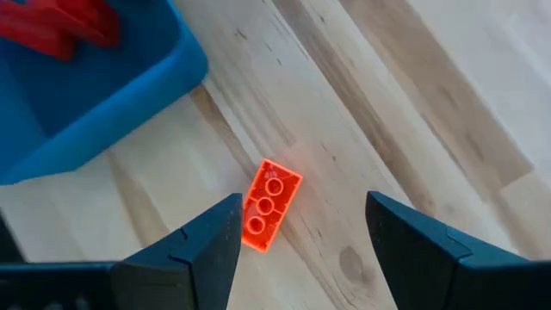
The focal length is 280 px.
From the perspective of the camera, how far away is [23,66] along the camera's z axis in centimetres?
26.1

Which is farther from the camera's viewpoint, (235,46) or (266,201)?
(235,46)

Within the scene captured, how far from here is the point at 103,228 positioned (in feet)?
0.81

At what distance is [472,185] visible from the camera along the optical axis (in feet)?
0.70

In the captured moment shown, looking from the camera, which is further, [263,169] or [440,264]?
[263,169]

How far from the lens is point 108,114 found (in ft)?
0.62

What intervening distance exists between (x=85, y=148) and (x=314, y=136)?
0.598 feet

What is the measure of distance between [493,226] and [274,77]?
20.6cm

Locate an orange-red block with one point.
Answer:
[269,204]

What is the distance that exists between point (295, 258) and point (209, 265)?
6.65 inches

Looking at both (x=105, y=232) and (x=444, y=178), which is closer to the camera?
(x=444, y=178)

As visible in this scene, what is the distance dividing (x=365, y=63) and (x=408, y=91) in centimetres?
4.1

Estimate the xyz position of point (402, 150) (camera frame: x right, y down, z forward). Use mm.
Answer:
(95, -4, 219)

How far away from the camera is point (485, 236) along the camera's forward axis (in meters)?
0.21

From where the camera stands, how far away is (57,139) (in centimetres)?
18.0

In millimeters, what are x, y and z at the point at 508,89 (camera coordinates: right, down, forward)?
(173, -50, 212)

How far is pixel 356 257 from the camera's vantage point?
0.22 m

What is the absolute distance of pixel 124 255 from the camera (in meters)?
0.24
